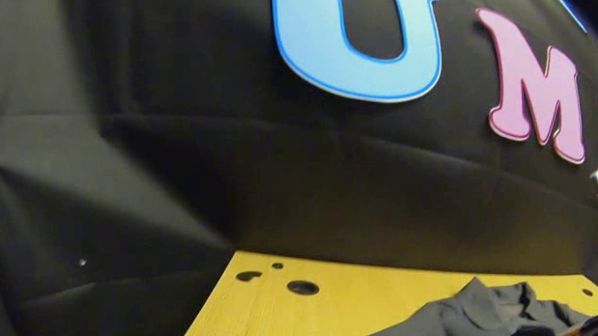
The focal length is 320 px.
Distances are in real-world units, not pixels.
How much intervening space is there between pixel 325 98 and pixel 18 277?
24.39 inches

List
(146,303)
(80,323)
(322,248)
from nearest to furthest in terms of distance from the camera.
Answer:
(80,323), (146,303), (322,248)

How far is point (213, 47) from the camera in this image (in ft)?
1.536

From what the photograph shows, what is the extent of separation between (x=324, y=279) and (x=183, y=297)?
0.948 ft

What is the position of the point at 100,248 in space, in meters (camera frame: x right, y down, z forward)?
(-0.356, 0.162, 0.458)

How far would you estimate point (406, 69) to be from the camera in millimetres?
493

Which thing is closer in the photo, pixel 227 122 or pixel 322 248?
pixel 227 122

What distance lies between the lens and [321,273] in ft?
1.803

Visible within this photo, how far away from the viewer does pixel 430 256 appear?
0.614 metres

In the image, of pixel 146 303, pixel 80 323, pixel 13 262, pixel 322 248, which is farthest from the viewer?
pixel 322 248

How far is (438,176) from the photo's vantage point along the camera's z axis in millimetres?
546

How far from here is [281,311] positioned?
1.273 feet

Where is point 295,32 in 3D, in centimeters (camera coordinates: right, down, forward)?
(1.3, -25.2, 46.8)

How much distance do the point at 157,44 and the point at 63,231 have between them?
0.414 metres

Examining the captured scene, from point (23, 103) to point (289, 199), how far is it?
52.2cm

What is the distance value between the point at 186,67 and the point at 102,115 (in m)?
0.185

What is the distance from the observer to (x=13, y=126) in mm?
347

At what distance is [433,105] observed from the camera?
51.1 cm

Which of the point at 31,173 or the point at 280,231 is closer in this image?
the point at 31,173

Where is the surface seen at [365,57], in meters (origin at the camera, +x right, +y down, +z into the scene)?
(0.125, -0.209, 0.485)

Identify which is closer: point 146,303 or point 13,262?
point 13,262

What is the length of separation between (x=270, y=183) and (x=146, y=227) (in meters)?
0.253

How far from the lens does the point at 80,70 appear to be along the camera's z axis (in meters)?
0.438
